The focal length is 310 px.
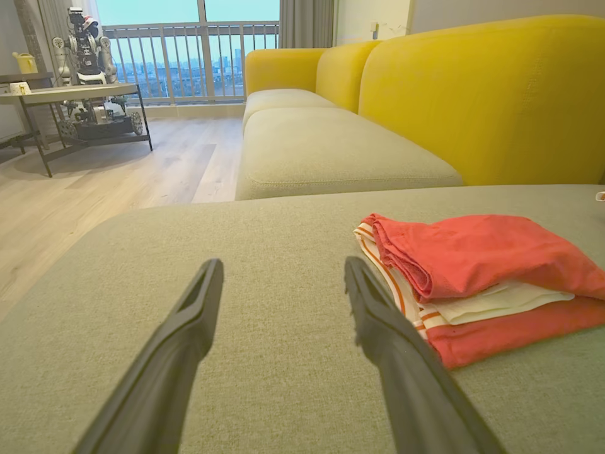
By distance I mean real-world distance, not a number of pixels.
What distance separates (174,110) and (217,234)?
3.763 m

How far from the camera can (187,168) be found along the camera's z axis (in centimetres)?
188.2

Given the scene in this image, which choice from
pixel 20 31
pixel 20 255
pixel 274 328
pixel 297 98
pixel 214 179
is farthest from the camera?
pixel 20 31

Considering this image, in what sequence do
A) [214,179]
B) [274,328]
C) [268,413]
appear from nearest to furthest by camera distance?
[268,413] → [274,328] → [214,179]

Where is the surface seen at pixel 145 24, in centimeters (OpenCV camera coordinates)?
(-173.2, -224.3, 331.6)

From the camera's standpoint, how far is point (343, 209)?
46.4cm

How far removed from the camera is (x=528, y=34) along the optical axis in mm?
670

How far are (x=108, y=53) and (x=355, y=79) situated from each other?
2123mm

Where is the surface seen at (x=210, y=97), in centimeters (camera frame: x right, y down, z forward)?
(-112.7, -158.2, 375.1)

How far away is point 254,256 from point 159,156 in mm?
2093

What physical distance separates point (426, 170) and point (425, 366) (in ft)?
2.556

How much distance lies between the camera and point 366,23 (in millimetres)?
2383

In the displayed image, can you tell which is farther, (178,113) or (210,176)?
(178,113)

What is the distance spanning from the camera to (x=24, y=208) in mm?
1332

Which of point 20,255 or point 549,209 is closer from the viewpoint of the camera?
point 549,209

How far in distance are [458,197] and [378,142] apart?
1.551 ft

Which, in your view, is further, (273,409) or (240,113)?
(240,113)

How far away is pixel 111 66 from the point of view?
2487 mm

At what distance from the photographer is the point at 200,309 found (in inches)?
3.06

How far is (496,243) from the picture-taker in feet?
0.963

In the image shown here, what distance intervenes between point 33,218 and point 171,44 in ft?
9.908

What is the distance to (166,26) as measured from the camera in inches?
132.18

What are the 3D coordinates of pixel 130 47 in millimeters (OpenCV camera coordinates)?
(-1946, -2042, 3398)
